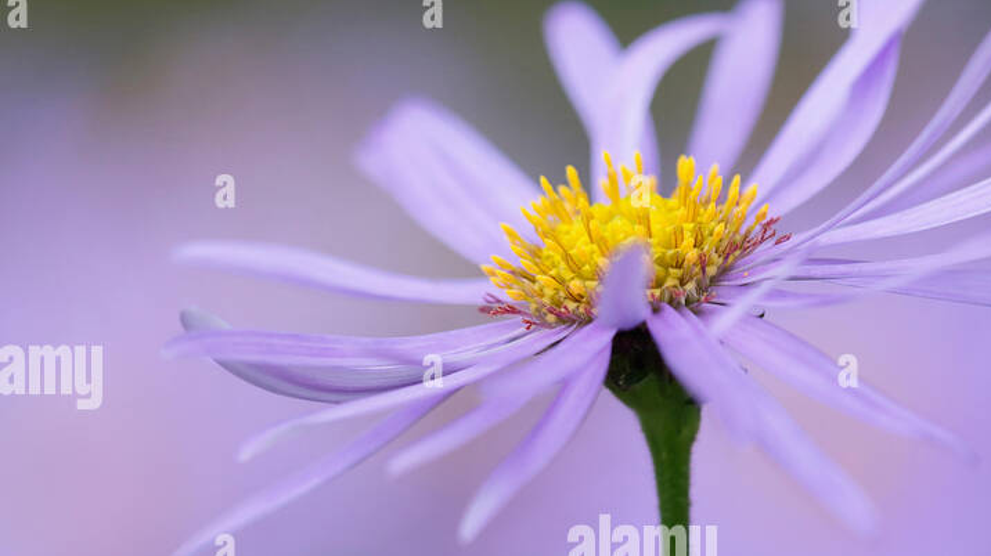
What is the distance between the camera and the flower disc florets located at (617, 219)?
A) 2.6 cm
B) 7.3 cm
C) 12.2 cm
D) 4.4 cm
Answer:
C) 12.2 cm
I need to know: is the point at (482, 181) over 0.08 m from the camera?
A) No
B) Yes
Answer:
B) Yes
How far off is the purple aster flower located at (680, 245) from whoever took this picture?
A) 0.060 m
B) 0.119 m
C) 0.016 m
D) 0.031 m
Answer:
B) 0.119 m
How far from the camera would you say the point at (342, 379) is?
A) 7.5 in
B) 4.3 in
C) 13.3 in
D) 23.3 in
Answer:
B) 4.3 in
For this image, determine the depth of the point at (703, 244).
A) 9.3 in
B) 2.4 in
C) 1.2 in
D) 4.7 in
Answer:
D) 4.7 in
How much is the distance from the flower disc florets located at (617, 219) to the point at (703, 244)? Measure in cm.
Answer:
0.5 cm
